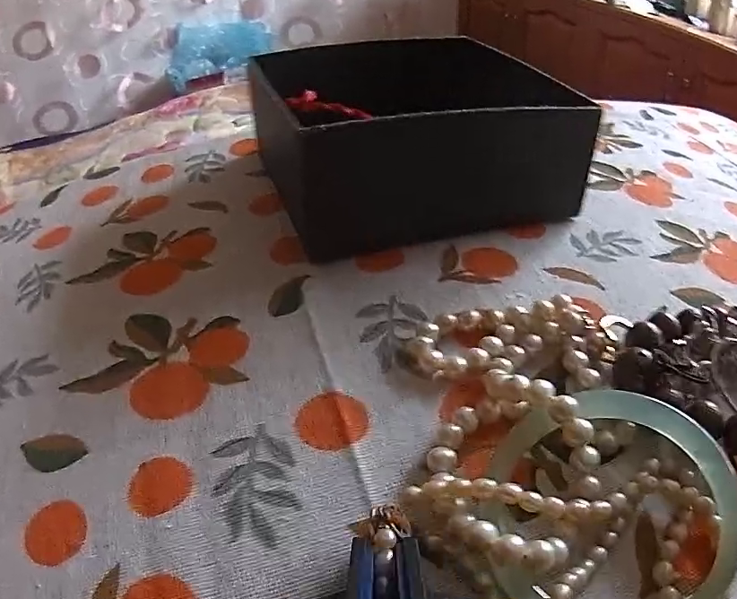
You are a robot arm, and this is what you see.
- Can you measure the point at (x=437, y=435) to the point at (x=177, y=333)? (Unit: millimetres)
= 99
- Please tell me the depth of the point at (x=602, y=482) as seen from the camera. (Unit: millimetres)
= 132
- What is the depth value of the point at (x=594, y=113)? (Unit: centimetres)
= 20.8
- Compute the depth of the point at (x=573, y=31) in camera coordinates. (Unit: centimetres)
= 159.1
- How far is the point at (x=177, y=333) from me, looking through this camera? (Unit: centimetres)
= 18.8
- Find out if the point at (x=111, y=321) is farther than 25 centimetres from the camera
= Nope.
